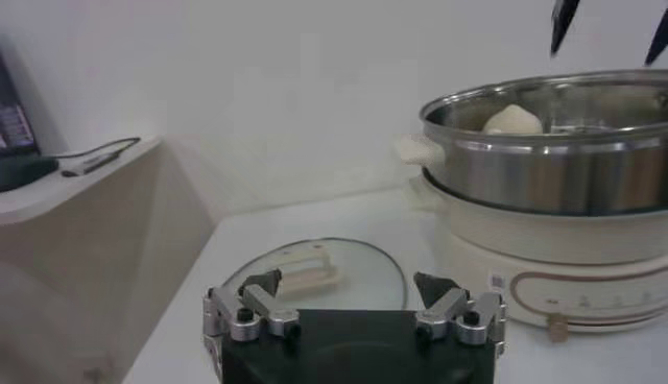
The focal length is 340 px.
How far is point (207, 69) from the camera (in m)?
0.653
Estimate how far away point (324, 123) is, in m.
0.697
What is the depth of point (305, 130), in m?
0.703
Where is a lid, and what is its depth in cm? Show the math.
Location: (341, 274)
Opposite edges: (237, 272), (402, 274)
Size in pixels = sqrt((402 - 237)^2 + (274 - 272)^2) = 165 px
Actual size: about 26.3 cm
Distance = focal length * actual size / size in pixels = 340 * 26.3 / 165 = 54.2 cm
